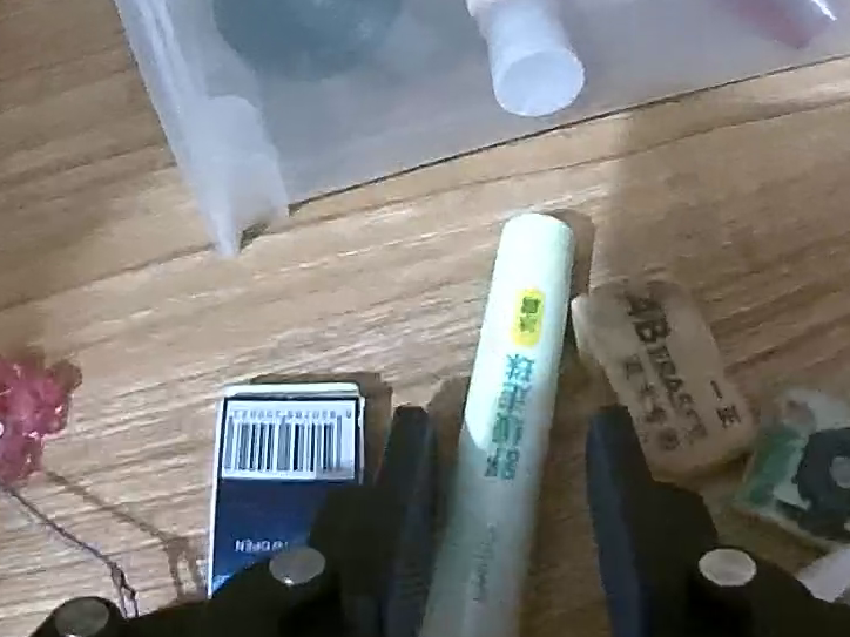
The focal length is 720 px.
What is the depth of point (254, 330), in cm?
14.0
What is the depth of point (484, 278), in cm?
15.1
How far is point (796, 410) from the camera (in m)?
0.124
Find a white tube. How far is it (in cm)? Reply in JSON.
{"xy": [472, 616], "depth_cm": 10.0}
